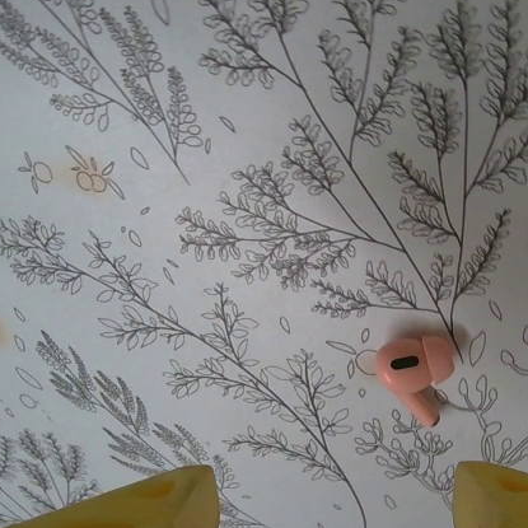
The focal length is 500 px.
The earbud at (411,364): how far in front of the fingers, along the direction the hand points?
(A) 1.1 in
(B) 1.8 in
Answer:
B
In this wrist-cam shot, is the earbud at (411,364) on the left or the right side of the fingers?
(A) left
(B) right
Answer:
B
